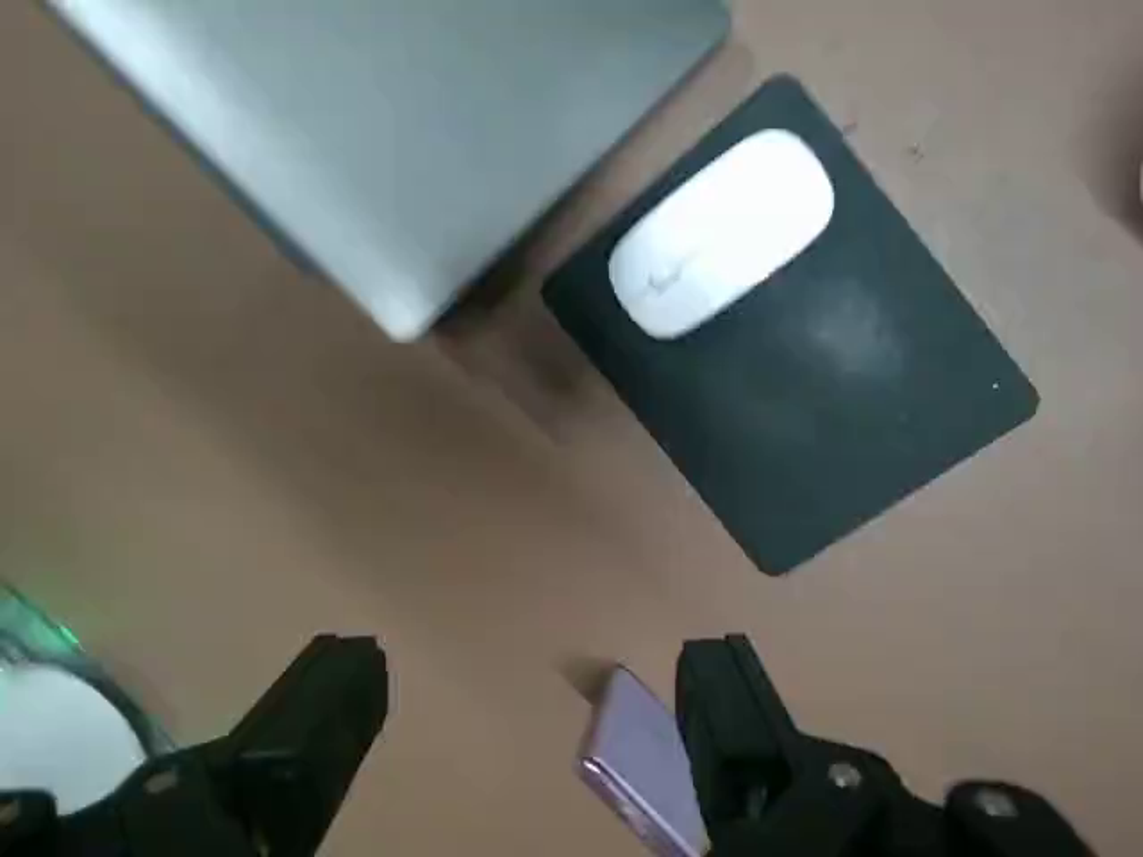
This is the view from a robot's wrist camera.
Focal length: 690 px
> In pixel coordinates where y counts downward from the top row, which of the white mouse or the purple phone has the smaller y value?
The white mouse.
> Ranking the objects by how close they appear to the image's bottom edge, closest first, does the closed laptop rank above the purple phone?
No.
> When pixel columns are numbered from the right, which object has the smaller column index, the closed laptop or the purple phone?
The purple phone.
> For someone facing the camera, would it be right to tell them the purple phone is on their left compared to the closed laptop?
Yes.
